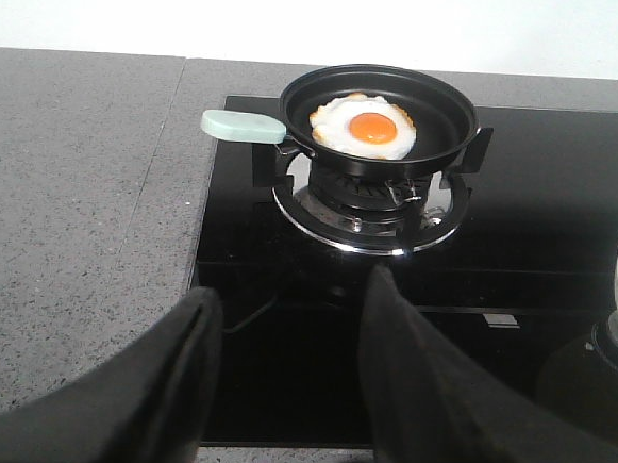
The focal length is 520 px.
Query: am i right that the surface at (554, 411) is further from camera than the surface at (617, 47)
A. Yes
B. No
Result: B
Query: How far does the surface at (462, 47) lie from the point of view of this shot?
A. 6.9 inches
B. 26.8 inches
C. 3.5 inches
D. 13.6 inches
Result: B
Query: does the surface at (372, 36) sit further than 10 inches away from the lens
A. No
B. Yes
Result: B
